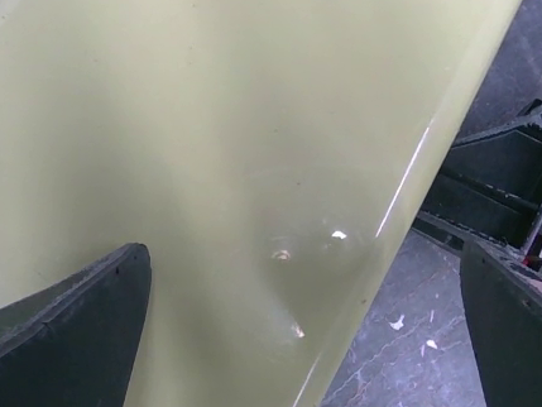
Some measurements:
distance from camera to point (163, 301)	16 centimeters
foreground pick, point (253, 398) vs point (433, 303)	point (253, 398)
point (509, 188) range from camera	24 centimeters
point (404, 43) → point (253, 398) length	12 centimeters
point (177, 60) z distance from camera	16 centimeters
